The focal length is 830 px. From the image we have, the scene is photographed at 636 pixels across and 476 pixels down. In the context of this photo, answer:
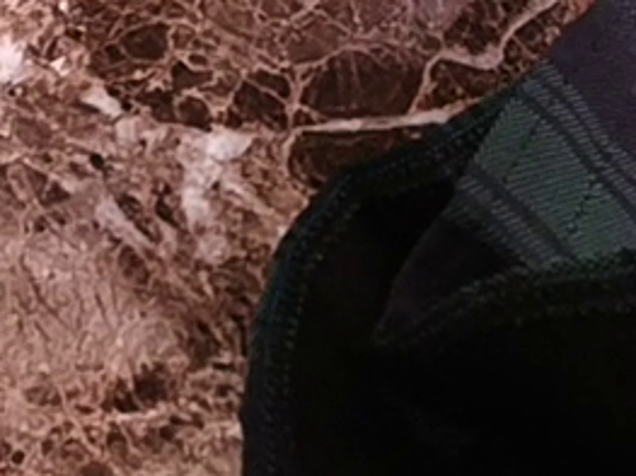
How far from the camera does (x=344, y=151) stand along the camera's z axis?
162mm

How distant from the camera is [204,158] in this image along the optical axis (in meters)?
0.153

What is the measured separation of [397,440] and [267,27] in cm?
8.1

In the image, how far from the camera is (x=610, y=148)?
0.155 m

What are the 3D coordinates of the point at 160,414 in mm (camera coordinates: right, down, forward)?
(-30, 33, 151)

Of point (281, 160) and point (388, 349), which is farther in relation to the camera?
point (281, 160)

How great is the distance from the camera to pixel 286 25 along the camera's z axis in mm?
157

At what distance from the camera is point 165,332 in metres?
0.151

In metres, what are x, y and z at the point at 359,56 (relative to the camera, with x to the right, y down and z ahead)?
(0.008, -0.036, 0.162)

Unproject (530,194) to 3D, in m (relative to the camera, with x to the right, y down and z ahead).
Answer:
(0.040, -0.008, 0.151)

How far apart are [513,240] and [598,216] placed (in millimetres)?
19

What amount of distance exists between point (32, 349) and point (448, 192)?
0.082m

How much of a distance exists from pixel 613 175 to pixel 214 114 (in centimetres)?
7.7

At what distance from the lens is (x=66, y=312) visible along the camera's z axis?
0.146m

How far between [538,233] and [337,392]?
0.049 m

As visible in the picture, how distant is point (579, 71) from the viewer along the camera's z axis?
157mm

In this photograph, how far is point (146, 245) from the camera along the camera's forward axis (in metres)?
0.150

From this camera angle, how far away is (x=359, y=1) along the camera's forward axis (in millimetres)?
162

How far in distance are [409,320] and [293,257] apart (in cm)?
2.4
